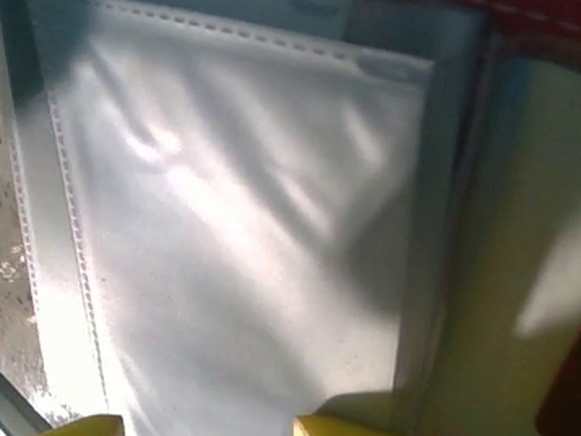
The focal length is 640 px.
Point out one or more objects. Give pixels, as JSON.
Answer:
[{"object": "clear sleeve", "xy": [231, 221]}]

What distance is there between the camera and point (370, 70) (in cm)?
6.3

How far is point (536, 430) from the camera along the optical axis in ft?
0.241

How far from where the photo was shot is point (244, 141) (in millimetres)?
75

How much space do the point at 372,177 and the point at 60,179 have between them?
54 millimetres

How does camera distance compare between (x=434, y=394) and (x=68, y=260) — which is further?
(x=68, y=260)

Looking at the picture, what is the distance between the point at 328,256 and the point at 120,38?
3.7 centimetres

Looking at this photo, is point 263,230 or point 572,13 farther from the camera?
point 263,230

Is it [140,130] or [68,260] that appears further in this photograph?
[68,260]

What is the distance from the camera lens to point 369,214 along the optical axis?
71 mm

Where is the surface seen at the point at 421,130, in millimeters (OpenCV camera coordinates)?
(12, -8, 63)

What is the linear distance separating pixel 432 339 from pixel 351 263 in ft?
0.043

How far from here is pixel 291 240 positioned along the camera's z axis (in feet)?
0.258

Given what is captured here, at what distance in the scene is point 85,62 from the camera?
0.270 feet

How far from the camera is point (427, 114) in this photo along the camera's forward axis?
0.204ft

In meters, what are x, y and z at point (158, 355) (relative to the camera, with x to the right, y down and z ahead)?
(-0.023, 0.023, 0.106)

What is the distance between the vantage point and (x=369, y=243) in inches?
2.87

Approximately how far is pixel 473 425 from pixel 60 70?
7.1 cm
